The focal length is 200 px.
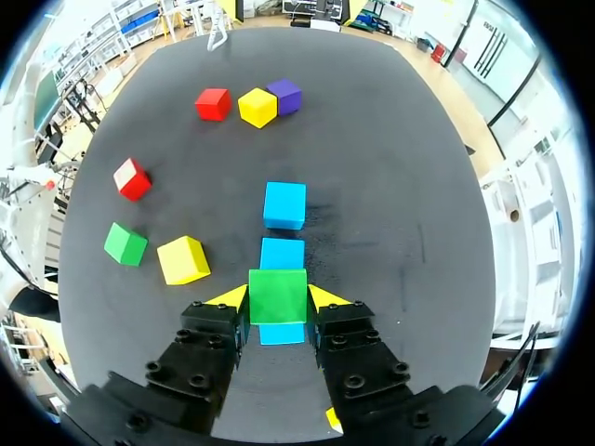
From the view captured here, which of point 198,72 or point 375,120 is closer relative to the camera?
point 375,120

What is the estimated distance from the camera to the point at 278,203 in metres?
0.145

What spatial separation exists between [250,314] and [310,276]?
78 mm

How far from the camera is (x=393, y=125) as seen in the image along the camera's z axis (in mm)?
216

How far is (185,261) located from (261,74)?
274 millimetres

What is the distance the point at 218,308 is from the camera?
7.6 centimetres

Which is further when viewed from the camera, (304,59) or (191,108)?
(304,59)

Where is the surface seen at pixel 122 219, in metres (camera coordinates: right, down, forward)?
(-0.183, 0.004, 0.165)

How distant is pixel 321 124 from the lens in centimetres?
20.7

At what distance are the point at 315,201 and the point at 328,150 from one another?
0.061 meters

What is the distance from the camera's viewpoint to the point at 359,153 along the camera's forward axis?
197mm

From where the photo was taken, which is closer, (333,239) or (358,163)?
(333,239)

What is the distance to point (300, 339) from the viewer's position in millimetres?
116

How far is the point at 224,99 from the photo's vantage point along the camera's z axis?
0.626 ft

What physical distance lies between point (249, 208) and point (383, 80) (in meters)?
0.324

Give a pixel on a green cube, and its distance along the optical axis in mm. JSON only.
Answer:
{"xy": [277, 295], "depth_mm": 95}

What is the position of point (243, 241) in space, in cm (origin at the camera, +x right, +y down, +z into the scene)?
(-3.6, 2.1, 16.5)

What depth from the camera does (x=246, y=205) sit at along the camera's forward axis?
17.5cm
